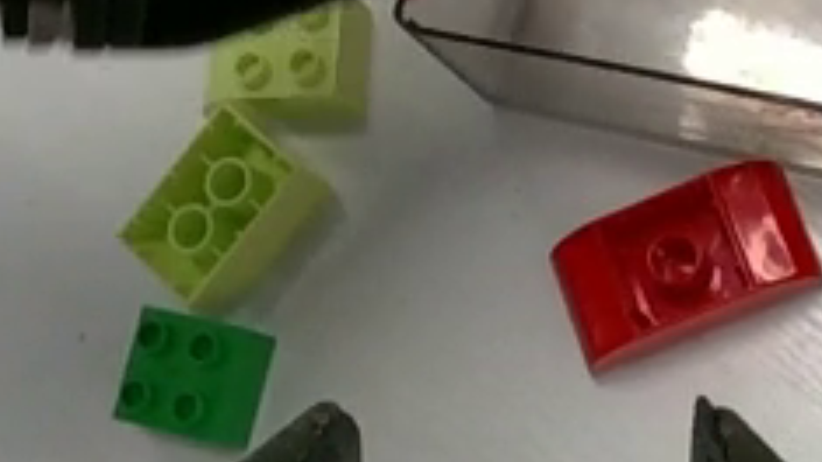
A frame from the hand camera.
Operator: Seen from in front of a backlit sign showing this photo, does the red square plastic brick near (715, 246) appear to the right or left of the green brick near (295, 71)?
Robot: right
Operator: If a loop walks image rows from top to bottom, which of the red square plastic brick near (715, 246) or the green brick near (295, 71) does it hit last?
Robot: the red square plastic brick
Operator: To slide the red square plastic brick near (715, 246) toward the centre of the photo, which side of it should you push on, right or left?
Robot: right
Operator: Were the photo printed and hung upside down on a wall, which of the red square plastic brick near (715, 246) or the green brick near (295, 71) would be seen nearer the floor?
Robot: the green brick
